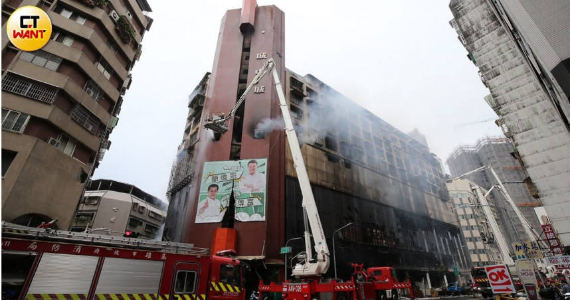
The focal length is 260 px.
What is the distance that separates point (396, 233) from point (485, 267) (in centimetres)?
2890

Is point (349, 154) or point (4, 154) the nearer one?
point (4, 154)

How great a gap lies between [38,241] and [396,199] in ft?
138

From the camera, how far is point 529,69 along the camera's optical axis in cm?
2203

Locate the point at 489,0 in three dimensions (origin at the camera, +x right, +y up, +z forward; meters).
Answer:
(17.32, 12.66, 22.02)

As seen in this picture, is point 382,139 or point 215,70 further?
point 382,139

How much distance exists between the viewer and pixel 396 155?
47.7 metres

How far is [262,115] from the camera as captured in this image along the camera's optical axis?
97.1 feet

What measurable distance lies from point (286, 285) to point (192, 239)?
1491 centimetres

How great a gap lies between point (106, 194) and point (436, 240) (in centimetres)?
6104

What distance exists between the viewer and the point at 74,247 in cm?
857

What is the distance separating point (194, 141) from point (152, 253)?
2416 cm

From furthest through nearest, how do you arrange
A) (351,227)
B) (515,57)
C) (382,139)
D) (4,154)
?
(382,139) → (351,227) → (515,57) → (4,154)

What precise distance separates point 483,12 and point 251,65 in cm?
2545

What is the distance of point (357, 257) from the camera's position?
96.5 ft

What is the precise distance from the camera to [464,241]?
5497 centimetres

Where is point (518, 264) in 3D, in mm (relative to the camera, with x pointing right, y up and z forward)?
(15042, -7382, 16781)

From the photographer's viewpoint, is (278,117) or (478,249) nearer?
(278,117)

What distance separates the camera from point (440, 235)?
47.0 metres

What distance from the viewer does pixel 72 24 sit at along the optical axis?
2106 cm

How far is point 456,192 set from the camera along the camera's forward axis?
73.9 metres

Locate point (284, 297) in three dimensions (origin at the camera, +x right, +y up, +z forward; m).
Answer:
(-0.05, -6.93, 12.21)

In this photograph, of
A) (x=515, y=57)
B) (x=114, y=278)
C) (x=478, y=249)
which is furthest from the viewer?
(x=478, y=249)
